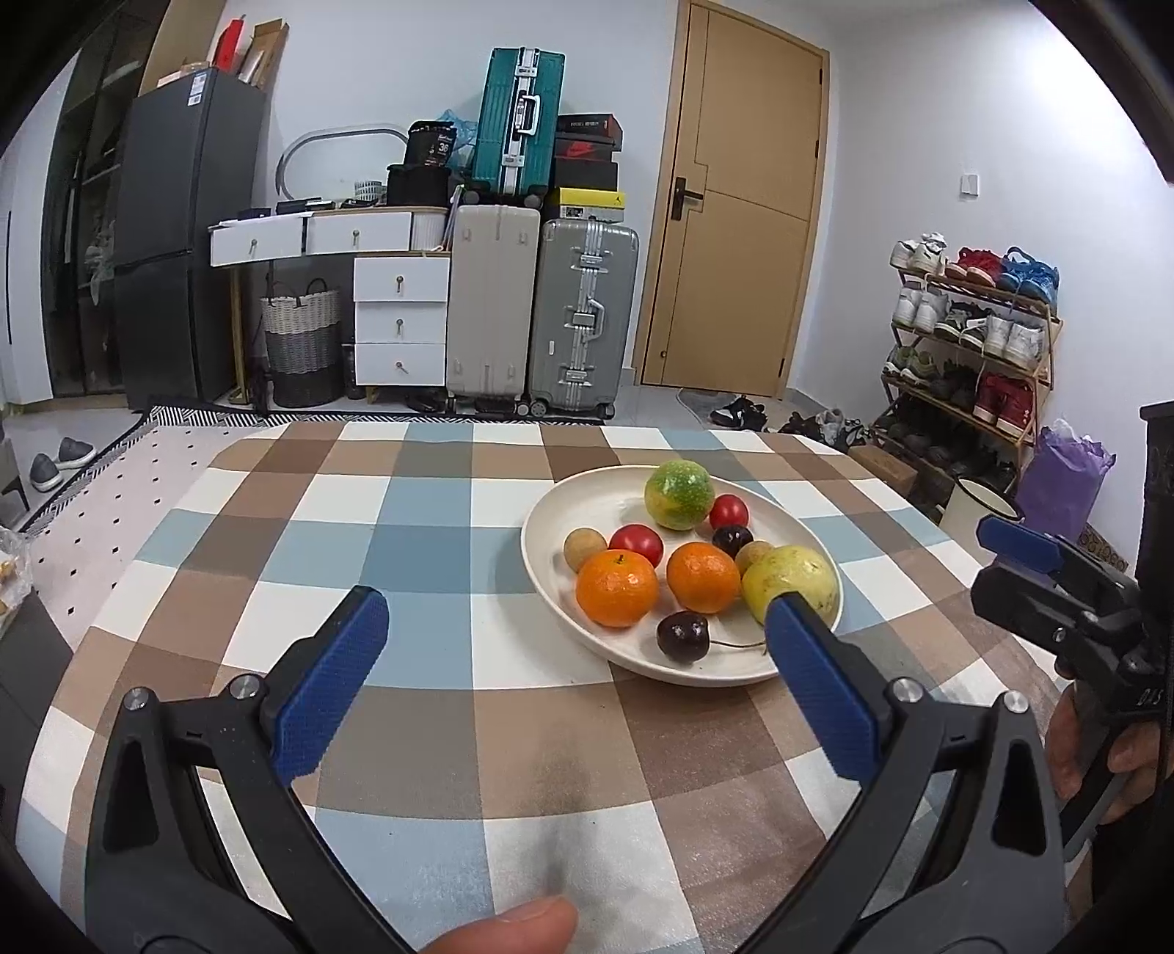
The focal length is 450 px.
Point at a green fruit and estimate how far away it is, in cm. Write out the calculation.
Pixel: (679, 492)
Opposite edges: (644, 494), (714, 494)
Apparent size = 714 - 644 = 70 px
True size ≈ 5.9 cm
Depth = focal length × true size / apparent size = 450 × 5.9 / 70 = 37.9 cm
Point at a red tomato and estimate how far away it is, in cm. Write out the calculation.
Pixel: (637, 538)
Opposite edges: (615, 532), (663, 551)
Apparent size = √((663 - 615)² + (551 - 532)²) = 52 px
True size ≈ 3.8 cm
Depth = focal length × true size / apparent size = 450 × 3.8 / 52 = 32.9 cm
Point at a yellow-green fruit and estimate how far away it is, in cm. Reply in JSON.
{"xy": [800, 571], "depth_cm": 26.6}
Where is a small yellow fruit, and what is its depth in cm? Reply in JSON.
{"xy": [585, 541], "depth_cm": 31.9}
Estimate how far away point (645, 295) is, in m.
2.54
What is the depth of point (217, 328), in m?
1.61
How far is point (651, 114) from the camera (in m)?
2.00
